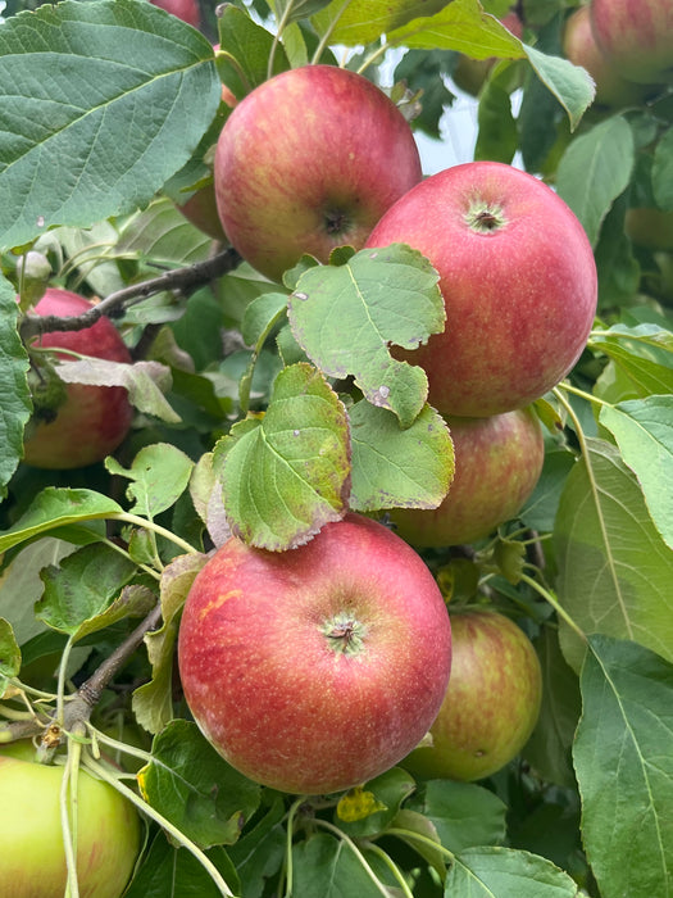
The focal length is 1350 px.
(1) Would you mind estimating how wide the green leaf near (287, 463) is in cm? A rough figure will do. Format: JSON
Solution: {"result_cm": 4}
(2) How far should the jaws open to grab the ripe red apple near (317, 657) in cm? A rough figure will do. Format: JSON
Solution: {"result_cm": 8}
